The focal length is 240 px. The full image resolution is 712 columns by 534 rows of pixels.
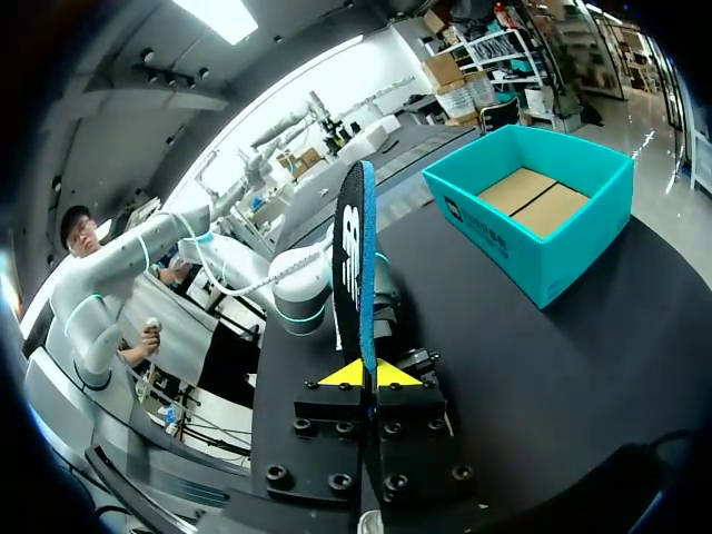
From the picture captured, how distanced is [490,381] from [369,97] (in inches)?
155.45

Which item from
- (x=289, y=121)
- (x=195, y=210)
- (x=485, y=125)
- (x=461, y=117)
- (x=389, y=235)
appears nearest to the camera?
(x=195, y=210)

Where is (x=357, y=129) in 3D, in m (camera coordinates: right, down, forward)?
(-0.213, -2.239, 3.130)

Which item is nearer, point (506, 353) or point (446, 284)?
point (506, 353)

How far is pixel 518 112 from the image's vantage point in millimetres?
973

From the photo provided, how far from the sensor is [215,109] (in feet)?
9.039

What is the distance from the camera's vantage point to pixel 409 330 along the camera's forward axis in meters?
0.408

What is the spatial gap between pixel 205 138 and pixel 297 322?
500.3cm

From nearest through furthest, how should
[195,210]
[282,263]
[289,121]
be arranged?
[282,263], [195,210], [289,121]

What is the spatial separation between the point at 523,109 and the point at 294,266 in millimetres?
3674

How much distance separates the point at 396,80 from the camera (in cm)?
309.8

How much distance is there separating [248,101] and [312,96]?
3.480m

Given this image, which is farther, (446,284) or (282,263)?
(446,284)

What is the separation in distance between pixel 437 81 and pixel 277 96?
2.983 metres

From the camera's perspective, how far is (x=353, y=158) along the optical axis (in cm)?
168.3

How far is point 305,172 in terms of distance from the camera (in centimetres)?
382.2

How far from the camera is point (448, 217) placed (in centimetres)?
52.7

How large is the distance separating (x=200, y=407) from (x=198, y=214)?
3204mm

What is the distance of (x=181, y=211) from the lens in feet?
1.333

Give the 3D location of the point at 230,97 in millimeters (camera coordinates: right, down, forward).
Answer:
(-2660, -3345, 2858)

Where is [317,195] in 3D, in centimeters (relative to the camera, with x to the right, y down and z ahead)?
(-38.3, -56.1, 157.0)

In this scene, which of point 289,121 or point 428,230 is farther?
point 289,121

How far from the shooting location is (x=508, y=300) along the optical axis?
1.078ft
